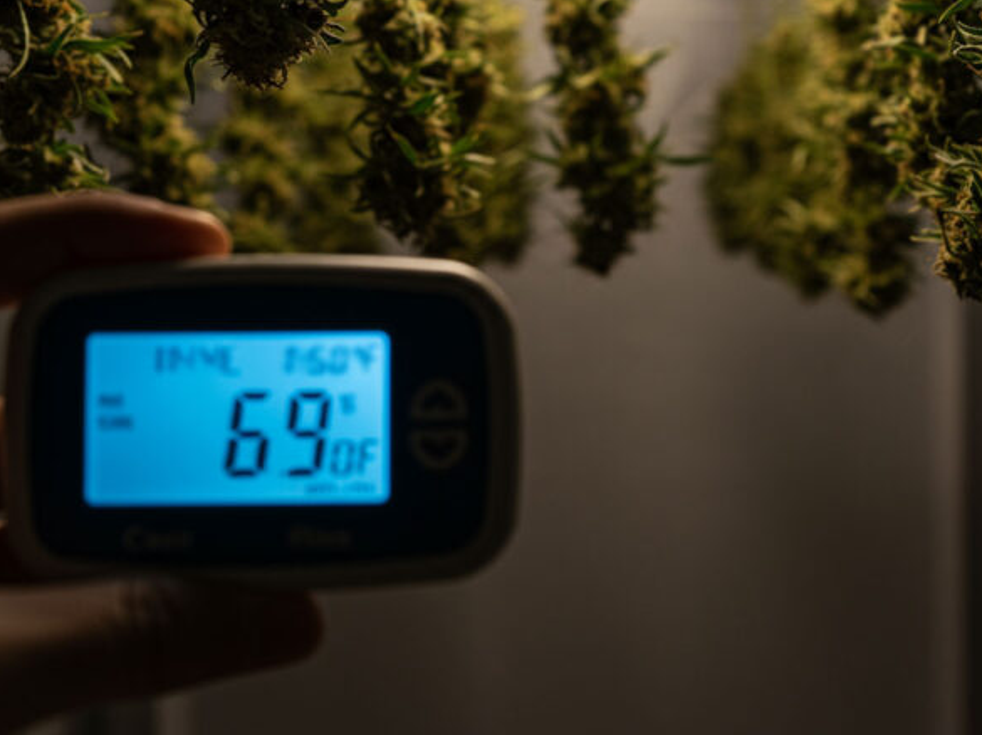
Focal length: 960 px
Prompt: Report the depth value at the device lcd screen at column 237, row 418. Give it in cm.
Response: 19.4 cm

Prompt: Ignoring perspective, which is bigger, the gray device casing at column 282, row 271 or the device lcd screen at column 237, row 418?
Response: the gray device casing

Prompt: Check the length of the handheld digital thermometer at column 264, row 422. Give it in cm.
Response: 10.3 cm

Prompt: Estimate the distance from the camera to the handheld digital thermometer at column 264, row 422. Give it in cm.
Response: 19.5 cm

